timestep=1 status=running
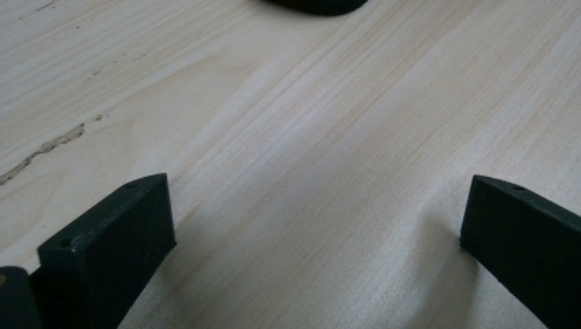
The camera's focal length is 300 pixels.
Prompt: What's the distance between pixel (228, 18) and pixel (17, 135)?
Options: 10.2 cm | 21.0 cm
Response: 10.2 cm

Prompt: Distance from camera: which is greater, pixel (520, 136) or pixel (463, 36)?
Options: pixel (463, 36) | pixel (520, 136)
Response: pixel (463, 36)

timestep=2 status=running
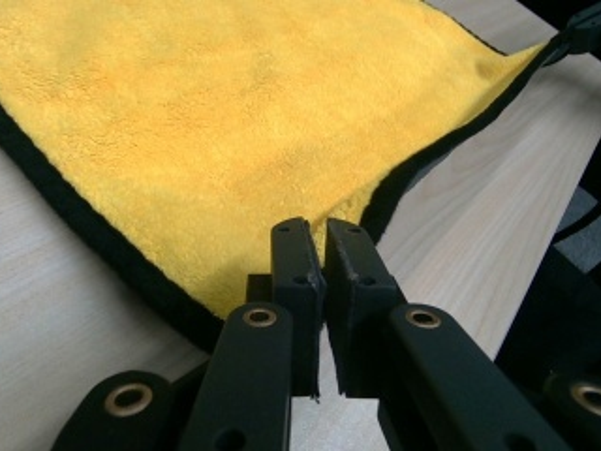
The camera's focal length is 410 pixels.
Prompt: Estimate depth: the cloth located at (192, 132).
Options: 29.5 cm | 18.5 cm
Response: 18.5 cm

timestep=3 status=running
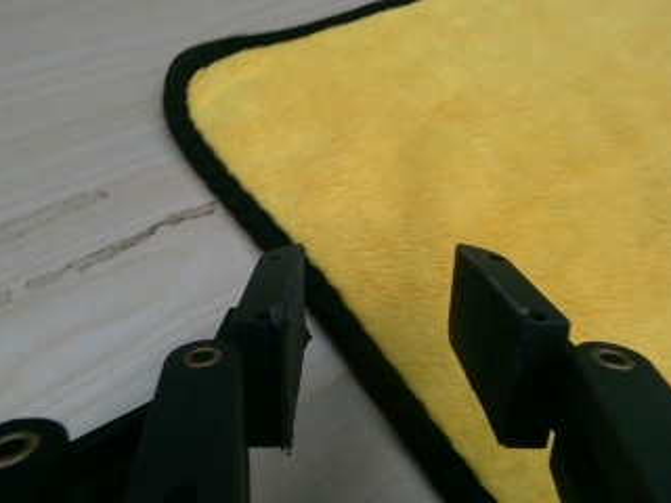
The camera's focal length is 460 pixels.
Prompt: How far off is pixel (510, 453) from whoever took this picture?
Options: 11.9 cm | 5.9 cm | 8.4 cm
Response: 11.9 cm

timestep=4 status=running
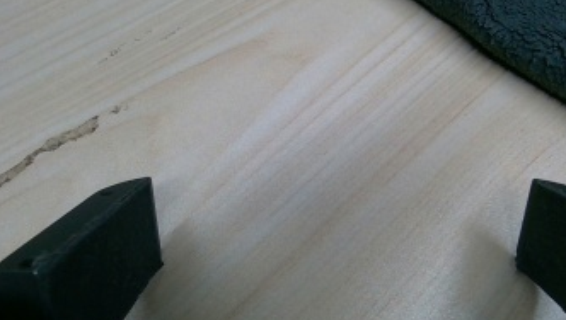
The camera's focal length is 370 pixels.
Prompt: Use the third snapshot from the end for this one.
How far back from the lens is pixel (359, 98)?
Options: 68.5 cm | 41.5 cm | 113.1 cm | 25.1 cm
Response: 25.1 cm

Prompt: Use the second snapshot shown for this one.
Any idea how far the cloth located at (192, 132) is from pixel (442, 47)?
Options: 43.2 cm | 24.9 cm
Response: 24.9 cm

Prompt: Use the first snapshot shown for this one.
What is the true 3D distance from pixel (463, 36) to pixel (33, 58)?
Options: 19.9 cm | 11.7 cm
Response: 19.9 cm

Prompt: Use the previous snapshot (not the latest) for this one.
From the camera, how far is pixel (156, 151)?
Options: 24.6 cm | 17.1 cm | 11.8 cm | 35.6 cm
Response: 17.1 cm

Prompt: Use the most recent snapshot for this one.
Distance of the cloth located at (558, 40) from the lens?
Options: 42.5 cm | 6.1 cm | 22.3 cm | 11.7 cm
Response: 11.7 cm

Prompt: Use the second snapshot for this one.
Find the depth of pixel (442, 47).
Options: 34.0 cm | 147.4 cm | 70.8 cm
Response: 34.0 cm

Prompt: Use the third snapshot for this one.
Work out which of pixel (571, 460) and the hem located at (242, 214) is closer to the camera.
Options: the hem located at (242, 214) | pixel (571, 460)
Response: pixel (571, 460)

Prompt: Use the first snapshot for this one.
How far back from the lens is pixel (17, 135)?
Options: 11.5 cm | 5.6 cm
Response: 11.5 cm

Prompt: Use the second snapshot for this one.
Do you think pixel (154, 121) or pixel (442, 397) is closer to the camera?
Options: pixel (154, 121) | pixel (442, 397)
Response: pixel (442, 397)

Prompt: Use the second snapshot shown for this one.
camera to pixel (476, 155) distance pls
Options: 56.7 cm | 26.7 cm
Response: 26.7 cm

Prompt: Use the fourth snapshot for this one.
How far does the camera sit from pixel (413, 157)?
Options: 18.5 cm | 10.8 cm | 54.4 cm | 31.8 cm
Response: 10.8 cm

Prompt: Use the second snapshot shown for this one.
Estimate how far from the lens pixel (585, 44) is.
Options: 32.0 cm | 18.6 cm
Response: 32.0 cm

